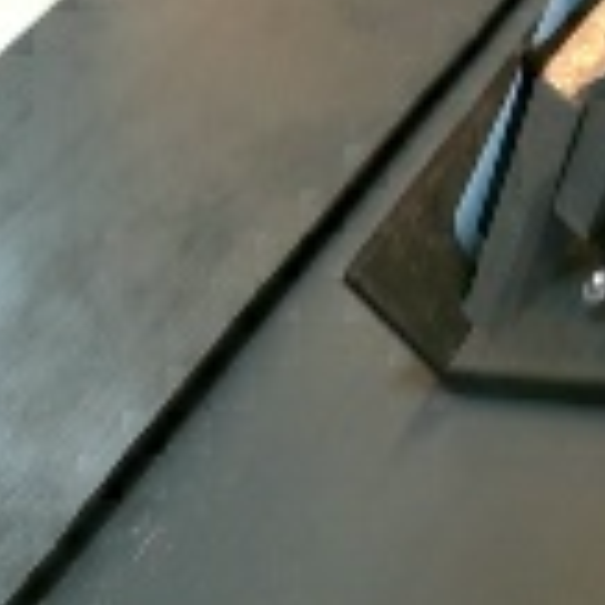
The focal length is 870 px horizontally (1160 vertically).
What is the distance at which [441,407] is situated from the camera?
0.888ft

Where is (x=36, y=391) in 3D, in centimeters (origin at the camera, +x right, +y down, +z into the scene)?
(-11.9, 3.0, 38.2)

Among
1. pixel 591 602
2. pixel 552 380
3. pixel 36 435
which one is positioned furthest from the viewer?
pixel 36 435

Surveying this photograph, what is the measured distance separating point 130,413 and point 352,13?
22.0 centimetres

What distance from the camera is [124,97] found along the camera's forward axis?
460mm

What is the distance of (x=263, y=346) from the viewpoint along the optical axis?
38.9 cm

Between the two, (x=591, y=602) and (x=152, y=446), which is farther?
(x=152, y=446)

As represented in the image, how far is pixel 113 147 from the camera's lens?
1.459ft

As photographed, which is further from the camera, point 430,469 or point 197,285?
point 197,285

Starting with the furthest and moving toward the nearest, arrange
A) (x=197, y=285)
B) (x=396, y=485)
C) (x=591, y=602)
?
1. (x=197, y=285)
2. (x=396, y=485)
3. (x=591, y=602)

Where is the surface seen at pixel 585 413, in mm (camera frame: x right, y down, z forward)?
(72, 21, 228)

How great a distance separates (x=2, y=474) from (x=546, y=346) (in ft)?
0.763

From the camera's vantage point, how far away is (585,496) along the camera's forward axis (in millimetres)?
209

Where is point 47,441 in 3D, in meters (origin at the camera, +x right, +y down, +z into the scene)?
(-0.110, 0.045, 0.371)

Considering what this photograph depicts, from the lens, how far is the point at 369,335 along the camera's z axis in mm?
334

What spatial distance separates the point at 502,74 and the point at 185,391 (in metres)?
0.168

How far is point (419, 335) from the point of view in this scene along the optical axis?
0.272m

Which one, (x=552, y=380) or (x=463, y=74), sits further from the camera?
(x=463, y=74)

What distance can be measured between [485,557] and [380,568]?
0.106 ft

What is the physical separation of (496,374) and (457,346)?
22 millimetres

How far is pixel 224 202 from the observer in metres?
0.428

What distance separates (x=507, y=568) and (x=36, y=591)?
21.4 centimetres

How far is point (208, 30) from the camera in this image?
483 millimetres
